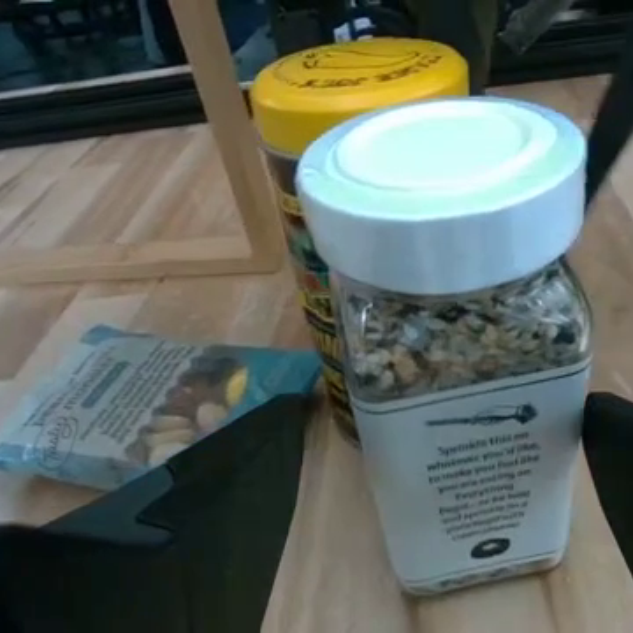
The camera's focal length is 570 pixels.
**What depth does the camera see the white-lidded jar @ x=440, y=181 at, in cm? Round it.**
8 centimeters.

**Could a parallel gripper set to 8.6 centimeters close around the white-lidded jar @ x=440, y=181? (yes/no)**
Yes.

